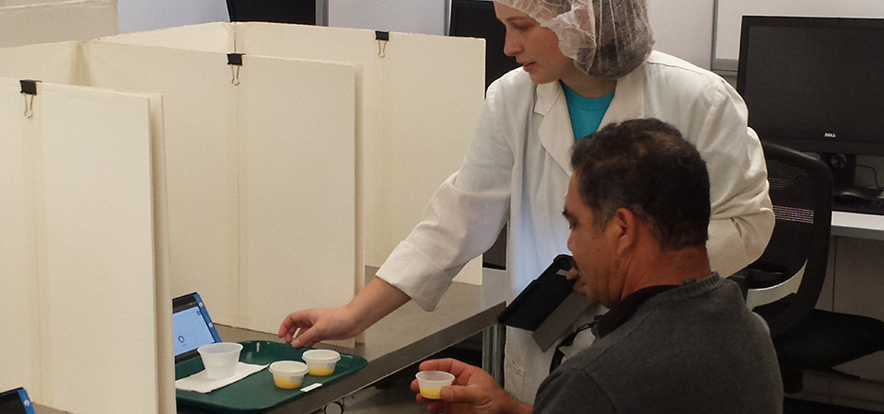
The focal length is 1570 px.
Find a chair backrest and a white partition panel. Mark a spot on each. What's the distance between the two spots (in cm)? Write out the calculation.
Chair backrest: at (796, 232), depth ≈ 349.5 cm
White partition panel: at (389, 111), depth ≈ 323.3 cm
Difference in the image plane ≈ 93.2 cm
Depth difference = 349.5 - 323.3 = 26.2 cm
Distance = √(difference in the image plane² + depth difference²) = √(93.2² + 26.2²) = 96.8 cm
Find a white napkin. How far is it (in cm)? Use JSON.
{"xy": [215, 384], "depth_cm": 252.7}
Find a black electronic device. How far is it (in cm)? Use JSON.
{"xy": [540, 296], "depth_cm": 254.3}
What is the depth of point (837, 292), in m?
4.311
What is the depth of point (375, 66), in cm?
322.9
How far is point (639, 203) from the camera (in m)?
2.026
